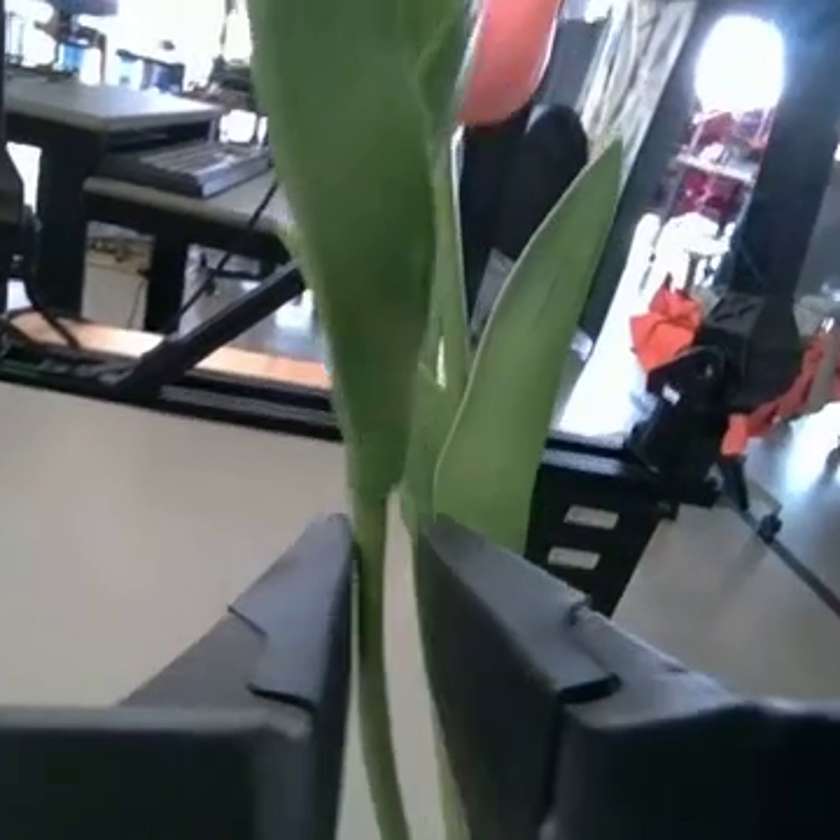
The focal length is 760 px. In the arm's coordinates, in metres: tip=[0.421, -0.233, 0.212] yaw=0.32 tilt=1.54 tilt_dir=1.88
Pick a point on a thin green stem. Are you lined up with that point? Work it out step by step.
Thin green stem: at (369, 505)
Going straight down, the gripper lands at: (381, 559)
Error right in the image ≈ -0.004 m
Error up in the image ≈ -0.001 m
Image right, in the arm's axes = (cos(yaw), sin(yaw)) = (cos(0.32), sin(0.32)) = (0.949, 0.315)
Image up, in the arm's axes = (-sin(yaw), cos(yaw)) = (-0.315, 0.949)
Move = error right * image right + error up * image up = -0.004 * (0.949, 0.315) + (-0.001) * (-0.315, 0.949) = (-0.003, -0.002) m
Target = tip + move = (0.421, -0.233) + (-0.003, -0.002) = (0.418, -0.235) m
Distance to move = sqrt((-0.003)^2 + (-0.002)^2) = 0.004 m
Lined up (within 0.02 m)? 0.004 < 0.02, so yes
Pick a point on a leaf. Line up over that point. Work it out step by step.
Leaf: at (500, 430)
Going straight down, the gripper lands at: (381, 559)
Error right in the image ≈ 0.019 m
Error up in the image ≈ 0.026 m
Image right, in the arm's axes = (cos(yaw), sin(yaw)) = (cos(0.32), sin(0.32)) = (0.949, 0.315)
Image up, in the arm's axes = (-sin(yaw), cos(yaw)) = (-0.315, 0.949)
Move = error right * image right + error up * image up = 0.019 * (0.949, 0.315) + 0.026 * (-0.315, 0.949) = (0.010, 0.031) m
Target = tip + move = (0.421, -0.233) + (0.010, 0.031) = (0.431, -0.202) m
Distance to move = sqrt(0.010^2 + 0.031^2) = 0.033 m
Lined up to begin with (within 0.02 m)? 0.033 >= 0.02, so no
